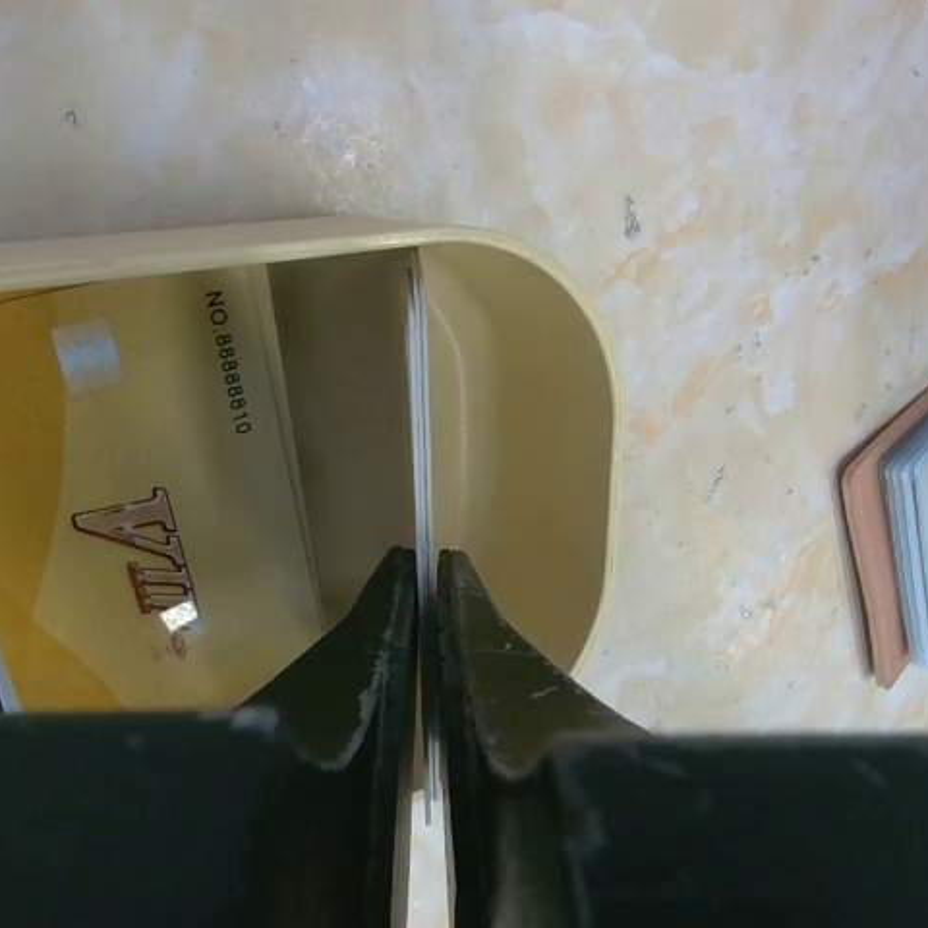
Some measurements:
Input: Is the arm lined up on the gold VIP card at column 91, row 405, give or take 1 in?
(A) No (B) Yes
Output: (A) No
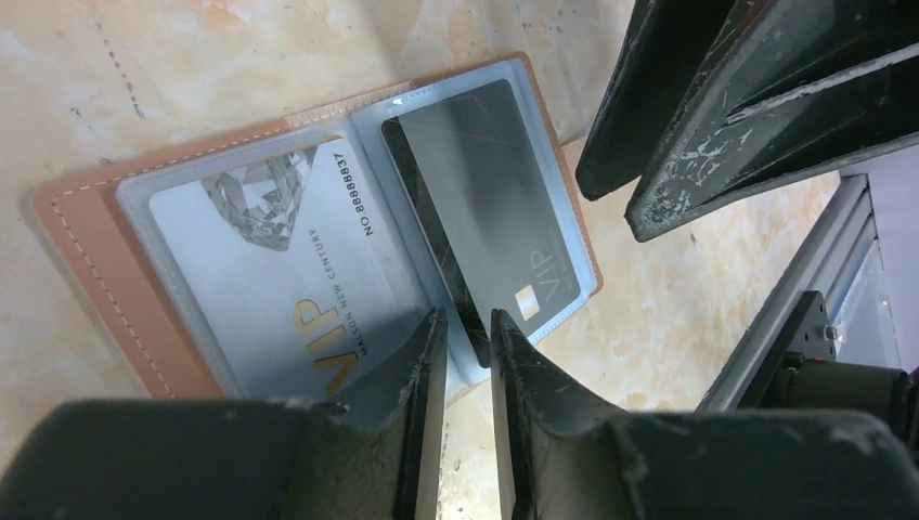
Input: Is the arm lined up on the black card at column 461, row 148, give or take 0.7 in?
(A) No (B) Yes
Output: (A) No
